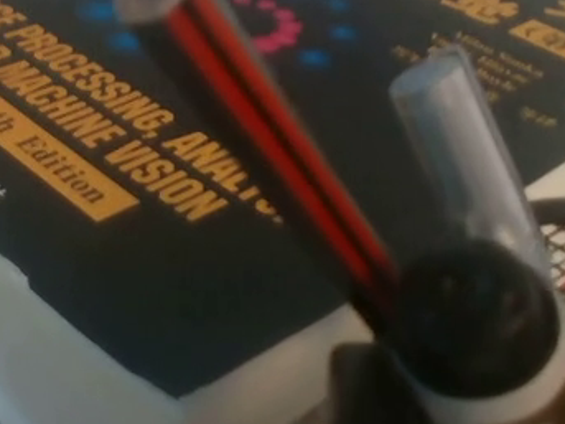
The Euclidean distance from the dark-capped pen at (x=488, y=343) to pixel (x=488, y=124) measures 5.7 centimetres.
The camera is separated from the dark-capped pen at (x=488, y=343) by 9.6 centimetres.
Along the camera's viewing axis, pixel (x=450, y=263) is 10.0 centimetres out.
